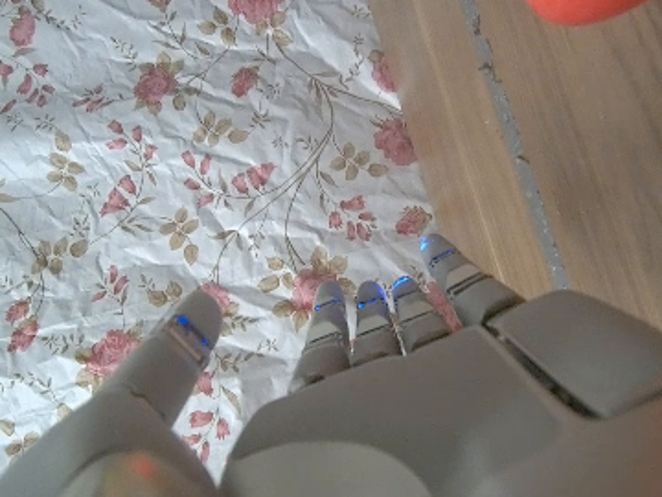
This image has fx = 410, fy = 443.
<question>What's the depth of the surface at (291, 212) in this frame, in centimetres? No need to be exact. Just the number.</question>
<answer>51</answer>
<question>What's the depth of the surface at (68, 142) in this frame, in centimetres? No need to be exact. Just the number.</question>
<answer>55</answer>
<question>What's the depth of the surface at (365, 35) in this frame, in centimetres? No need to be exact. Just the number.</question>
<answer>55</answer>
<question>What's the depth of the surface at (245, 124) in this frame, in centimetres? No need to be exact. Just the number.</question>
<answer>54</answer>
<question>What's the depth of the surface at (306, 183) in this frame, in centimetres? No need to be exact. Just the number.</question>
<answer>52</answer>
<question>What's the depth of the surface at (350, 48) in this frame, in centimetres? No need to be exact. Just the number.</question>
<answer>55</answer>
